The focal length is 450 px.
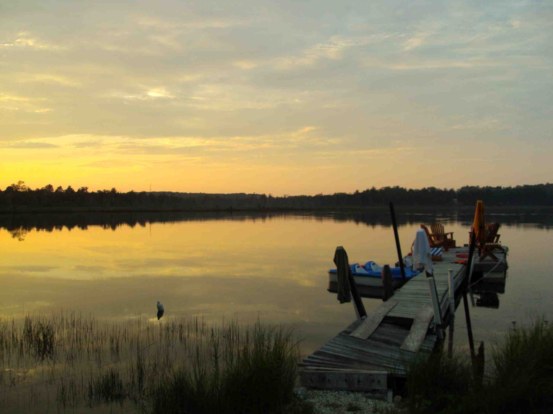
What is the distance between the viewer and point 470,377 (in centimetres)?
495

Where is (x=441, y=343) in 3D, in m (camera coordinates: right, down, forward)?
(2.63, 2.17, 7.13)

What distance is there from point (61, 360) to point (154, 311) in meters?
3.39

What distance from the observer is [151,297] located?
40.1 ft

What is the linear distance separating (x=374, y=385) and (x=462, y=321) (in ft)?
17.9

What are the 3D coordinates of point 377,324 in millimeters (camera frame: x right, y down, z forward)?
(1609, 1879, 7145)

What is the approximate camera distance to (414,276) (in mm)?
12352

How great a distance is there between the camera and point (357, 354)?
6004 millimetres

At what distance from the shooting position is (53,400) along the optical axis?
5.85 metres

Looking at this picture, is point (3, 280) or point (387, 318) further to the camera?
point (3, 280)

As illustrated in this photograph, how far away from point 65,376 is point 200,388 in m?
2.95

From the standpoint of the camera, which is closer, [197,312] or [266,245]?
[197,312]

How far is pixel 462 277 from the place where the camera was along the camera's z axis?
1345cm

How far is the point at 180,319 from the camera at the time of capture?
32.1 ft

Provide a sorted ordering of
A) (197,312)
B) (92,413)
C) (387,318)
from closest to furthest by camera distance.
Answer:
(92,413) < (387,318) < (197,312)

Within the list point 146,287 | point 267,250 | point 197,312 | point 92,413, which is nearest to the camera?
point 92,413

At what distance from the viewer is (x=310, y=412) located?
15.1 ft

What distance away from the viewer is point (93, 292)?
12898mm

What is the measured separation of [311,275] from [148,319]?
7.38m

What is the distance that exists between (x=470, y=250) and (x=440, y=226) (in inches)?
423

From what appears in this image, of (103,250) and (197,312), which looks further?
(103,250)

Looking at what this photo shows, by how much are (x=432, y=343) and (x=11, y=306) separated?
32.8ft

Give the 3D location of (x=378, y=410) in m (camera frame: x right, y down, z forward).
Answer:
(1.08, 2.16, 4.74)
